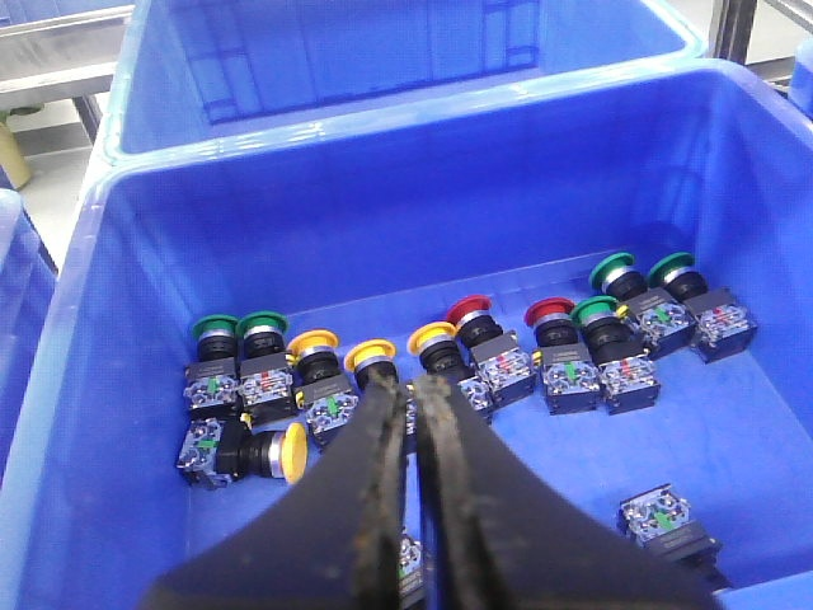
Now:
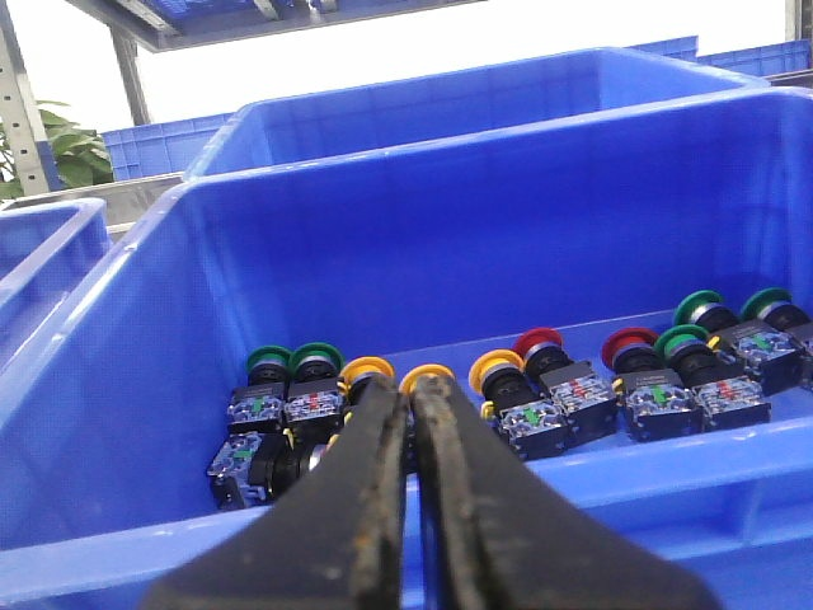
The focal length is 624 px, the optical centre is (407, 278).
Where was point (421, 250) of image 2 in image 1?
[359, 222]
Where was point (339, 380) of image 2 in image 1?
[287, 353]
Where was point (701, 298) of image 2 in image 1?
[617, 260]
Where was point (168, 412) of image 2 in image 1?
[136, 442]
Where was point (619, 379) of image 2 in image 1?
[538, 352]
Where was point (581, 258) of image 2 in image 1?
[512, 219]
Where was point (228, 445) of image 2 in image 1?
[191, 433]
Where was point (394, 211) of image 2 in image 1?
[332, 190]
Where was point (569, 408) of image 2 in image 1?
[495, 385]
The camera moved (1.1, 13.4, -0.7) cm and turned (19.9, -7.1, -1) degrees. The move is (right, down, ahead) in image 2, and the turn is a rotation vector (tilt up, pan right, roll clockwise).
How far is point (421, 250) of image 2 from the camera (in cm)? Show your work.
Match in image 1: (359, 222)
Lens distortion: small
Corrected for the turn = (359, 222) rotated by (-19.9, 7.1, 1) degrees = (436, 443)
Parallax in y = 443 − 250 = 193 px
Pixels from centre = 443 − 278 = 165 px
Depth = (focal length × move down − pixels from centre × move ahead) / parallax = (624 × 13.4 − 165 × (-0.7)) / 193 = (8361.6 − (-115.5)) / 193 = 8477.1 / 193 = 43.9 cm
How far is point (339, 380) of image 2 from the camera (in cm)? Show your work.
Match in image 1: (287, 353)
Lens distortion: small
Corrected for the turn = (287, 353) rotated by (-19.9, 7.1, 1) degrees = (354, 588)
Parallax in y = 588 − 380 = 208 px
Pixels from centre = 588 − 278 = 310 px
Depth = (focal length × move down − pixels from centre × move ahead) / parallax = (624 × 13.4 − 310 × (-0.7)) / 208 = (8361.6 − (-217)) / 208 = 8578.6 / 208 = 41.2 cm
